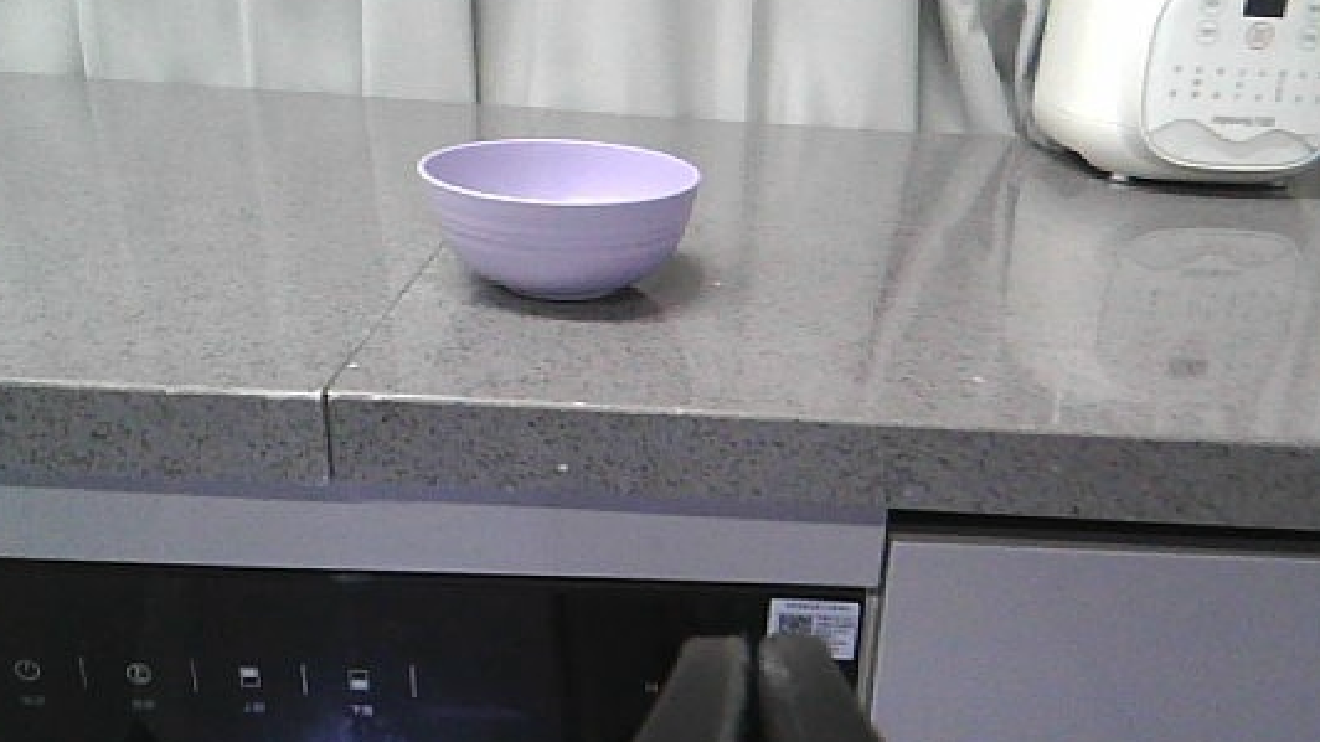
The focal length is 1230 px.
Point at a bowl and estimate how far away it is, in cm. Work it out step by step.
Pixel: (569, 222)
Endpoints: (440, 219), (688, 219)
Size in pixels = 688 - 440 = 248 px
Physical size ≈ 11.2 cm
Depth = focal length * physical size / size in pixels = 1230 * 11.2 / 248 = 55.5 cm
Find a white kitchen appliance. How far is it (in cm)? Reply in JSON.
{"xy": [1197, 48], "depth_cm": 83.7}
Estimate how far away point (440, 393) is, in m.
0.478
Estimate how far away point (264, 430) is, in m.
0.475
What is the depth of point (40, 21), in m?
1.025
